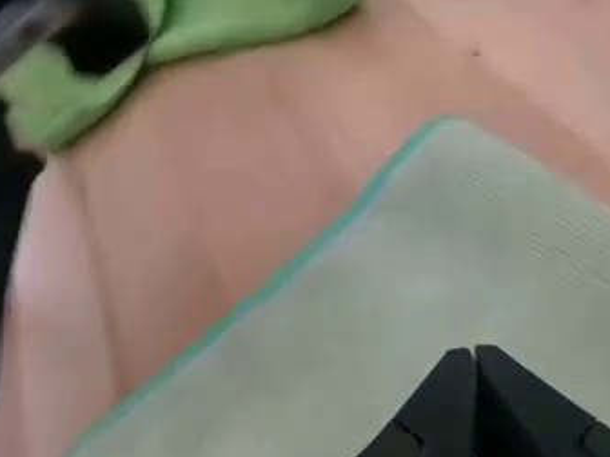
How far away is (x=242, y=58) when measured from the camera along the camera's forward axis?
0.33 m

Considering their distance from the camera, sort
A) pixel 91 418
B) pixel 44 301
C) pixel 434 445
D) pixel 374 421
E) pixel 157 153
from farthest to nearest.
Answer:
pixel 157 153, pixel 44 301, pixel 91 418, pixel 374 421, pixel 434 445

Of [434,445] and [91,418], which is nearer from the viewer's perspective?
[434,445]

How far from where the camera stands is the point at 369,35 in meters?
0.29

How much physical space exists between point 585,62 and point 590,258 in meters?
0.09

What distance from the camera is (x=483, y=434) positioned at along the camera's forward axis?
0.08 metres

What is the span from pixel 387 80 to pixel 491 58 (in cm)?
4.7

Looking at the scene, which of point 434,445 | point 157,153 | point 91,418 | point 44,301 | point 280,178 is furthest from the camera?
point 157,153

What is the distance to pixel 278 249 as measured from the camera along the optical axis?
23.4 centimetres

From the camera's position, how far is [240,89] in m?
0.32

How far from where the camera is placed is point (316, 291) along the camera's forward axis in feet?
0.70

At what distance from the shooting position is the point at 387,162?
0.766 feet

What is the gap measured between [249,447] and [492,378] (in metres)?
0.12

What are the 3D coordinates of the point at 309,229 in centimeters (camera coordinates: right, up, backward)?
(0.3, -0.1, -23.2)

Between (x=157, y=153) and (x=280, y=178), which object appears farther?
(x=157, y=153)

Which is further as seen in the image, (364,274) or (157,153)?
(157,153)

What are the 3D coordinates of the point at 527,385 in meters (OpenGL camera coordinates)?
(0.033, -0.023, -0.082)

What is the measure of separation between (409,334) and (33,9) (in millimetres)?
132

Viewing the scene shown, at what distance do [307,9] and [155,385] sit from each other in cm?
19.8

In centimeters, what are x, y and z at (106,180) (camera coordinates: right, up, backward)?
(-9.8, 2.4, -32.4)

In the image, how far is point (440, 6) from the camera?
10.97 inches

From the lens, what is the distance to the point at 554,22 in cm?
23.5

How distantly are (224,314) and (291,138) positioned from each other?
0.09 m
